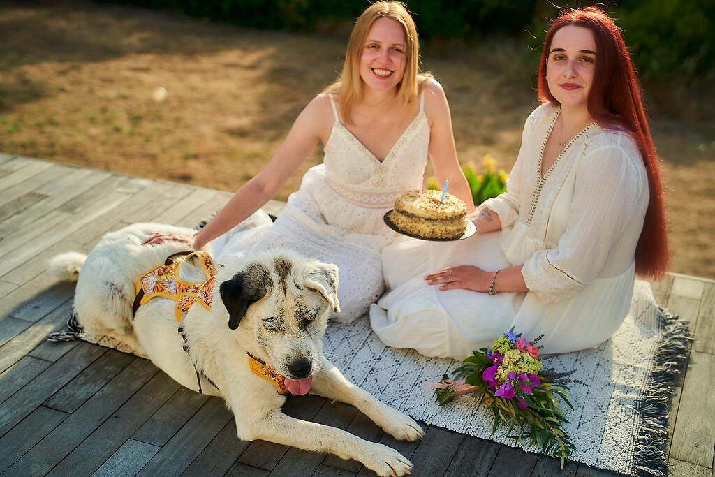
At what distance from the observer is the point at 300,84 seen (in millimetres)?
10062

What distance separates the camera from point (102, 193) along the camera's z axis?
591cm

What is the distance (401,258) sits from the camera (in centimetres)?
433

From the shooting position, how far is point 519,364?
133 inches

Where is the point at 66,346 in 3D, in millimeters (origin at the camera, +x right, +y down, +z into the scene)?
(-1797, 665, 4035)

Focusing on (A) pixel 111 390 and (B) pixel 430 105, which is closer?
(A) pixel 111 390

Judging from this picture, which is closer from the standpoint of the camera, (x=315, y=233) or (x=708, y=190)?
(x=315, y=233)

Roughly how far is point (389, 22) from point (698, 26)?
6766 millimetres

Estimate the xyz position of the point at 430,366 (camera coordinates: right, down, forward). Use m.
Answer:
(0.44, 0.76, 3.91)

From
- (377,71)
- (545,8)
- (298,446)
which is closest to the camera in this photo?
(298,446)

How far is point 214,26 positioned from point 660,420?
1139 centimetres

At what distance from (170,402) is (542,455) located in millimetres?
2010

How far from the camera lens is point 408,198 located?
4.02 metres

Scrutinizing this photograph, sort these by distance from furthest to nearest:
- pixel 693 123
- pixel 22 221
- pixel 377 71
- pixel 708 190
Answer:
pixel 693 123, pixel 708 190, pixel 22 221, pixel 377 71

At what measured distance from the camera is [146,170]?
766 cm

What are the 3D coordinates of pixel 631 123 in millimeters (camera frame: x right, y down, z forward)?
(1462, -615, 3482)

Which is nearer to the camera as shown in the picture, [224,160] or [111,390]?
[111,390]

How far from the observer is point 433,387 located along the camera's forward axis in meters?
3.68

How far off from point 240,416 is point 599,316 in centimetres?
211

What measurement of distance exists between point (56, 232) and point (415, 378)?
3.23 m

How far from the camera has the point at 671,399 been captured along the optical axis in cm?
369

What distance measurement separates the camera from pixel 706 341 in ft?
13.6

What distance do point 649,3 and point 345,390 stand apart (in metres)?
8.60
